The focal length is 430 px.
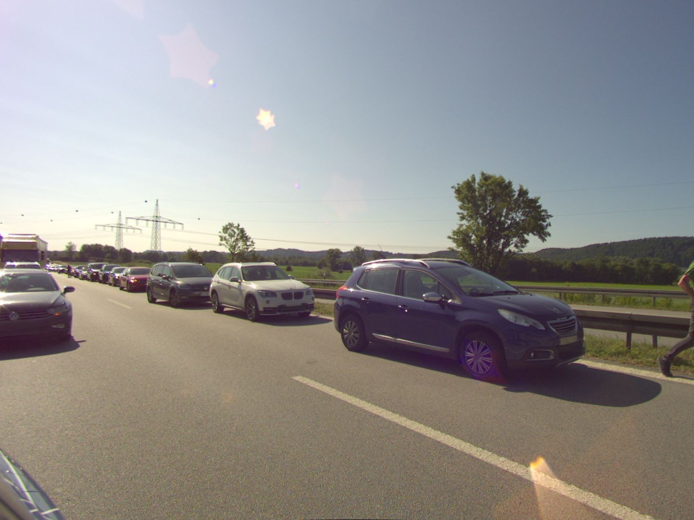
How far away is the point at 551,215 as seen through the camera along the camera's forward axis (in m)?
27.9

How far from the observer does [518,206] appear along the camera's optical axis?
29.2 metres

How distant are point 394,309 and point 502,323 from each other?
1.87 m

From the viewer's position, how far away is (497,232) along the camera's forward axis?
30624mm

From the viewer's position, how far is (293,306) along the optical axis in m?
11.2

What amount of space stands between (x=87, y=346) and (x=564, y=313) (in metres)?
8.06

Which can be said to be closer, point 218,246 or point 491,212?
point 491,212

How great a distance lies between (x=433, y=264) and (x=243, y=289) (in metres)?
6.86

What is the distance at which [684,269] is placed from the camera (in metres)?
5.30

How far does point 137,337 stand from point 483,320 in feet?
23.8

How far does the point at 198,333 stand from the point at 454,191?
2474 centimetres

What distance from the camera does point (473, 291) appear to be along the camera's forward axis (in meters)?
5.78

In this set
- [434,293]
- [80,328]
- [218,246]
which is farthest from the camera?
[218,246]

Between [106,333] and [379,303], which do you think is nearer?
[379,303]

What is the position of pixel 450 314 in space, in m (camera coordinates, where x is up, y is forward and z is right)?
(-0.71, 5.74, 1.38)

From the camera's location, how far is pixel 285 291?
11291 mm

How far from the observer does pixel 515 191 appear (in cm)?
2939

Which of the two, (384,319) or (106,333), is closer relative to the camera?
(384,319)

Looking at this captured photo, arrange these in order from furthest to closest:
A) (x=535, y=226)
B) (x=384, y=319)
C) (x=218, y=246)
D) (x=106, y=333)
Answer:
(x=218, y=246) → (x=535, y=226) → (x=106, y=333) → (x=384, y=319)

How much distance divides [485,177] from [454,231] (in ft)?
15.0

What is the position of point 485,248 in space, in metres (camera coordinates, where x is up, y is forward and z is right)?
(0.72, 28.93, 9.36)

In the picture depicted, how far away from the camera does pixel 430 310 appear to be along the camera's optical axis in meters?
5.98

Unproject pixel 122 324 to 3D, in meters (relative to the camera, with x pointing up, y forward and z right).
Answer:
(-1.61, 11.26, -5.74)
